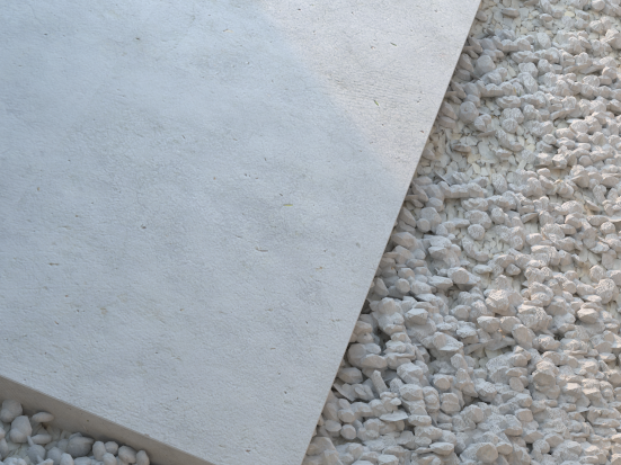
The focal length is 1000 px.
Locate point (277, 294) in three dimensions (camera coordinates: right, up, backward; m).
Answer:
(-0.07, -0.14, -2.19)

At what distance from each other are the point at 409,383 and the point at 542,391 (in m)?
0.34

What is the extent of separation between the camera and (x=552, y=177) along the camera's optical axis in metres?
2.82

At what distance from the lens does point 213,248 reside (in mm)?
2229

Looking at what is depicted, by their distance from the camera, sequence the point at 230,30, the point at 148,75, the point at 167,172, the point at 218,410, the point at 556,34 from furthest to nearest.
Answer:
the point at 556,34 → the point at 230,30 → the point at 148,75 → the point at 167,172 → the point at 218,410

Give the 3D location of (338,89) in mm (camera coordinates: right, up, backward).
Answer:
(72, 361, -2657)

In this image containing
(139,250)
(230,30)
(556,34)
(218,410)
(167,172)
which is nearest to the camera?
(218,410)

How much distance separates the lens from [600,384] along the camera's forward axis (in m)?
2.34

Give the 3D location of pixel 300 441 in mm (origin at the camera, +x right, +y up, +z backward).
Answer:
(-21, -418, -1966)

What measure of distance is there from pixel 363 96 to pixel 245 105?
33 centimetres

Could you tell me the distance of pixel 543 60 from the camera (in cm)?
307

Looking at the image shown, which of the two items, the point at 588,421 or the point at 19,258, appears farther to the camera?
the point at 588,421

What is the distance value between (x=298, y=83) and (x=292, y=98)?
0.19 feet

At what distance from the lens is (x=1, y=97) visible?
2362 millimetres

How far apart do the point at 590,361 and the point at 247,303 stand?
2.81ft

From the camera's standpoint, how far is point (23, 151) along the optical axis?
2276 mm

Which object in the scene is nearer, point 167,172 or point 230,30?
point 167,172

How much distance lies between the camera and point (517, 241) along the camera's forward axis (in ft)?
8.52

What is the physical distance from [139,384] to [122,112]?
746 mm

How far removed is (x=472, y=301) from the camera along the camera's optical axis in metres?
2.42

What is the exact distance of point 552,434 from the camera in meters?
2.23

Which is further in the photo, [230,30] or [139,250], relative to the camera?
[230,30]

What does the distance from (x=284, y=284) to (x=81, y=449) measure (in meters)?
0.58
